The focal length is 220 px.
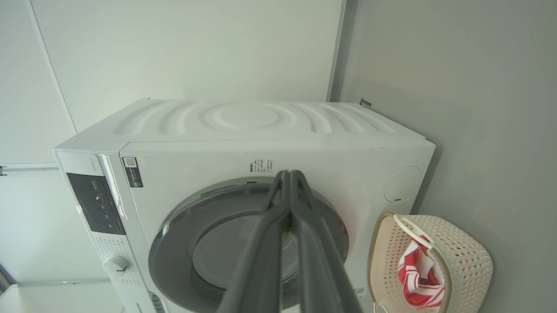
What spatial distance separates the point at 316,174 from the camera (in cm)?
45.1

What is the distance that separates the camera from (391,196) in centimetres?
49.0

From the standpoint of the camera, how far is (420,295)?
42.0 centimetres

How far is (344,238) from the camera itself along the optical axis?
488mm

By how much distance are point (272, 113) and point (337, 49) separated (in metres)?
0.492

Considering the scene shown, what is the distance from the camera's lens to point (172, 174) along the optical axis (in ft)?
1.352

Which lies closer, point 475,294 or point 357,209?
point 475,294

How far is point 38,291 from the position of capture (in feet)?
3.496

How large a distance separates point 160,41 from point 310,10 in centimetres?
55.2

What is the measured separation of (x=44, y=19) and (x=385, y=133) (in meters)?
1.133

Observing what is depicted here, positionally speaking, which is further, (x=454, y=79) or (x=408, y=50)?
(x=408, y=50)

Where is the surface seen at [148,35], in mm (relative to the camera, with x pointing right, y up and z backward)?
(-455, 424, -799)

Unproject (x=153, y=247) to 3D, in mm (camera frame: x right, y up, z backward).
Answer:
(-247, -180, -423)

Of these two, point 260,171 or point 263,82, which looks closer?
point 260,171

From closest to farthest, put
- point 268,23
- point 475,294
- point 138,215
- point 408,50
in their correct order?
point 475,294
point 138,215
point 408,50
point 268,23

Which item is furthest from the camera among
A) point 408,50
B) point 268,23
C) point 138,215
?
point 268,23

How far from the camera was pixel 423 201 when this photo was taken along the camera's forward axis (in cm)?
55.5

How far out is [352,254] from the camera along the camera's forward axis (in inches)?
21.55

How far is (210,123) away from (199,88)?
42.8 centimetres

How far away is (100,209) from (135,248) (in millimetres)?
115

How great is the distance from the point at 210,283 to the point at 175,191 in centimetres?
30.8

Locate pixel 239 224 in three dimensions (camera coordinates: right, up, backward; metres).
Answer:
(-0.086, -0.150, -0.480)

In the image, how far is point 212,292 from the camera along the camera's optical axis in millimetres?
565
